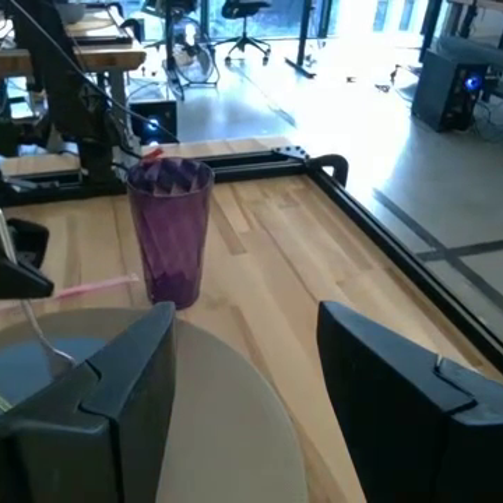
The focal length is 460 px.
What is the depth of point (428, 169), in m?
2.79
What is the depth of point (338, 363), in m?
0.09
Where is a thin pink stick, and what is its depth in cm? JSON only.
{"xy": [115, 281], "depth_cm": 56.8}
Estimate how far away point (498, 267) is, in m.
1.99
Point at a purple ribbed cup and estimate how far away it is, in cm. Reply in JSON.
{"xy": [168, 180], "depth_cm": 50.0}
